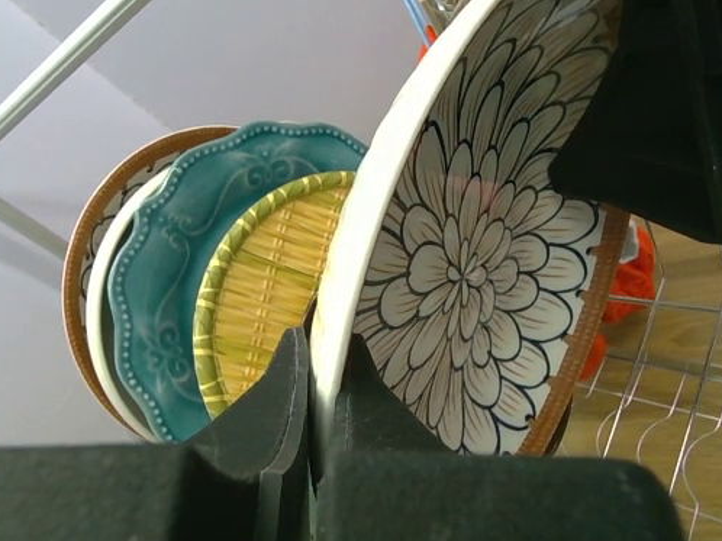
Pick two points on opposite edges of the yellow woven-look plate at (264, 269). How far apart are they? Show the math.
Real span ≈ 12.4 cm
Edge pixels: (206, 404), (306, 178)
Span in the image = √((306 - 206)² + (404 - 178)²) = 247 px
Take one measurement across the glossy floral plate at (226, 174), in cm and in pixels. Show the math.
Real span ≈ 16.1 cm
Edge pixels: (129, 389), (286, 123)
Span in the image = √((286 - 129)² + (389 - 123)²) = 309 px
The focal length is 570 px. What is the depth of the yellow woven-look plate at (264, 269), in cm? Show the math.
Depth = focal length × real span / span in the image = 570 × 12.4 / 247 = 28.6 cm
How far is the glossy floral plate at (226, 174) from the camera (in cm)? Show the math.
Depth = focal length × real span / span in the image = 570 × 16.1 / 309 = 29.7 cm
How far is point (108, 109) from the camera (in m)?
0.800
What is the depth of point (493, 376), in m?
0.231
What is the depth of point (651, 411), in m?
0.569
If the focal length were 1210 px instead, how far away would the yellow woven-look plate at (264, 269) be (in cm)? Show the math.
Depth = focal length × real span / span in the image = 1210 × 12.4 / 247 = 60.7 cm
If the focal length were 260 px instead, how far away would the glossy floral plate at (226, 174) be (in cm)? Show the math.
Depth = focal length × real span / span in the image = 260 × 16.1 / 309 = 13.5 cm
